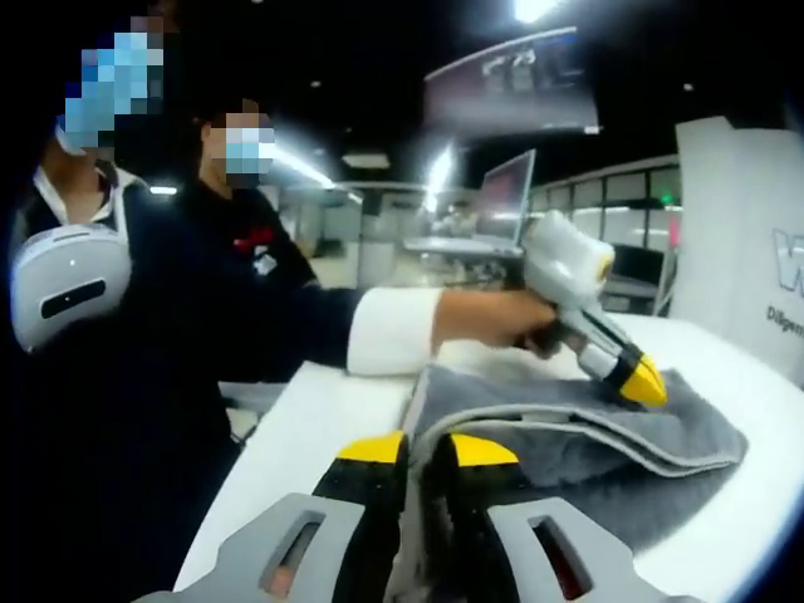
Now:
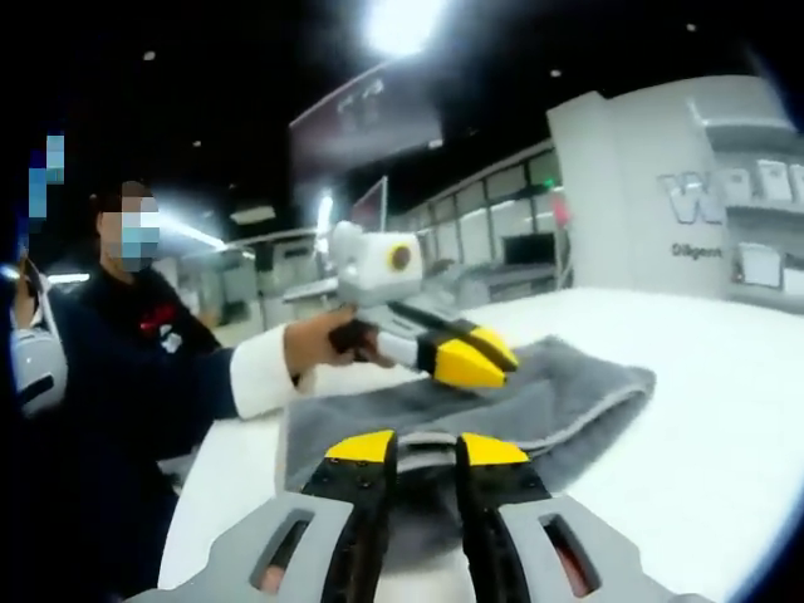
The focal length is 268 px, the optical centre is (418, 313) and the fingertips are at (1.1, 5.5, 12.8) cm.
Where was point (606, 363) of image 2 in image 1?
[722, 418]
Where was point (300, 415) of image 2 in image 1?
[442, 387]
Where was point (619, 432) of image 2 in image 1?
[718, 489]
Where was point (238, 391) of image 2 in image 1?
[356, 343]
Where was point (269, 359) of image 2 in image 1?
[411, 322]
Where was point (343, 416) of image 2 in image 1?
[494, 398]
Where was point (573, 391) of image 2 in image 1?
[698, 431]
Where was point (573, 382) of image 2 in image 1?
[698, 423]
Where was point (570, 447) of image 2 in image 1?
[685, 489]
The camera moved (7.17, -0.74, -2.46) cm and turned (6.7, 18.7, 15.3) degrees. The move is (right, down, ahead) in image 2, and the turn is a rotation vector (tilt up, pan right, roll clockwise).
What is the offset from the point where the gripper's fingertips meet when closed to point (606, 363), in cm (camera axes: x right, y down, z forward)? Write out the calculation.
Same point in image 1: (722, 418)
Lens distortion: too large to triangulate
Depth ≈ 20.4 cm
Right of the camera ≈ 17.7 cm
Down from the camera ≈ 4.8 cm
Offset = (right, down, depth) − fingertips = (17.7, 4.8, 20.4) − (1.1, 5.5, 12.8) = (16.6, -0.7, 7.6) cm
Between the fingers? no
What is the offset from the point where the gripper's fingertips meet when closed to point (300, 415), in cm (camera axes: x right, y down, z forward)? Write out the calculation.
Same point in image 1: (442, 387)
Lens distortion: too large to triangulate
Depth ≈ 18.5 cm
Right of the camera ≈ -9.2 cm
Down from the camera ≈ 8.0 cm
Offset = (right, down, depth) − fingertips = (-9.2, 8.0, 18.5) − (1.1, 5.5, 12.8) = (-10.3, 2.5, 5.7) cm
Between the fingers? no
